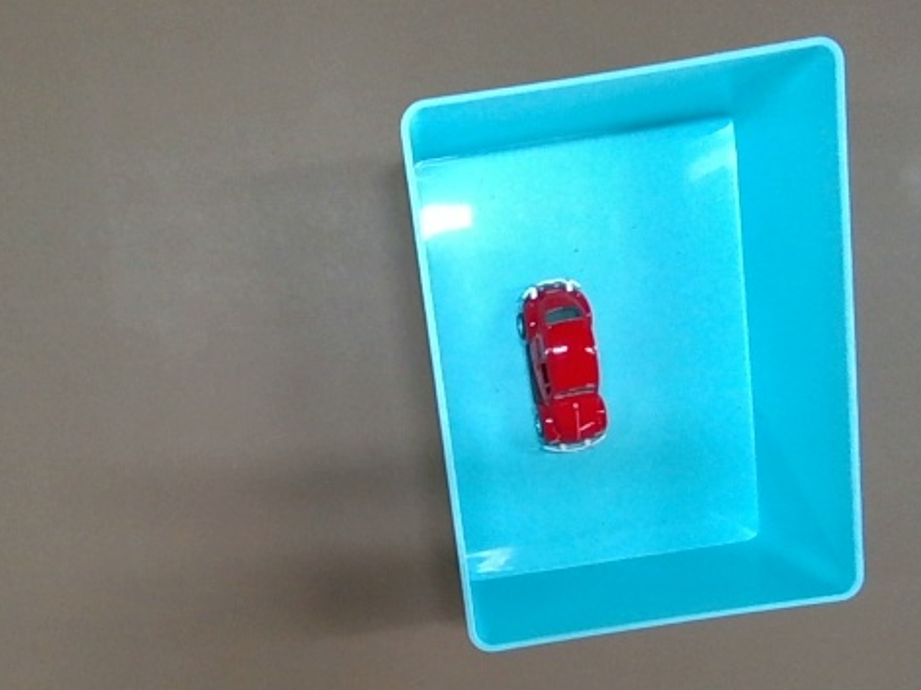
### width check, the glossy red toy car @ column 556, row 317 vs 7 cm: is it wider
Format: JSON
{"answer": false}

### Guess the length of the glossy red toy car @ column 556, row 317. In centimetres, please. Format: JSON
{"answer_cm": 11}

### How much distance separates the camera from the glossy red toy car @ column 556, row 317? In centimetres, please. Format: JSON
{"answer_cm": 49}

